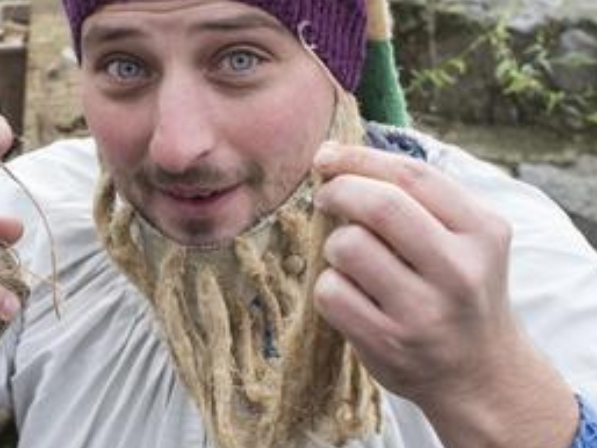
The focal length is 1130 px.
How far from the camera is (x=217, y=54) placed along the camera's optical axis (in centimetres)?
128

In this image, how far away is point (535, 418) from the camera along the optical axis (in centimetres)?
106

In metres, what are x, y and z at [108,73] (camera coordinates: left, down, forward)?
(0.22, -0.18, 1.32)

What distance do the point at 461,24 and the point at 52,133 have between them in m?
1.26

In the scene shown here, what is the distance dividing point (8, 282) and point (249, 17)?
402 mm

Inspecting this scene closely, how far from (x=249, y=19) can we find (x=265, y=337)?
0.39 m

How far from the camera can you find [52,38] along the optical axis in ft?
8.38

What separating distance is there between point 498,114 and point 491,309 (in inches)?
82.6

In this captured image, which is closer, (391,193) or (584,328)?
(391,193)

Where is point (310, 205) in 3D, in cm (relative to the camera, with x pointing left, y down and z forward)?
(-1, -2, 135)

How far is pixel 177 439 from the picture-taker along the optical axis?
1441 mm

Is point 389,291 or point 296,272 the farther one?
point 296,272

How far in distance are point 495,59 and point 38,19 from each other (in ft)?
3.82

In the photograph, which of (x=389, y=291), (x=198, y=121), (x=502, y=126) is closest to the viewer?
(x=389, y=291)

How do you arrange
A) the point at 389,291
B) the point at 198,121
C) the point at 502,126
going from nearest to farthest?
the point at 389,291 < the point at 198,121 < the point at 502,126

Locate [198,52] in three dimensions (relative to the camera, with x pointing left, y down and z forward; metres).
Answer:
(0.11, -0.19, 1.27)

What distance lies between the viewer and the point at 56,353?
154 centimetres

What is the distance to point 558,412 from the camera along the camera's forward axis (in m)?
1.08

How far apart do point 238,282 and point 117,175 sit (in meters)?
0.19

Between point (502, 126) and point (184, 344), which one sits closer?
point (184, 344)

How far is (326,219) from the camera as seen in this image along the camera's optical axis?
3.52ft

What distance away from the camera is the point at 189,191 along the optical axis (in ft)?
4.19

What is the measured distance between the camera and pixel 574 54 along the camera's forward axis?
9.52 ft
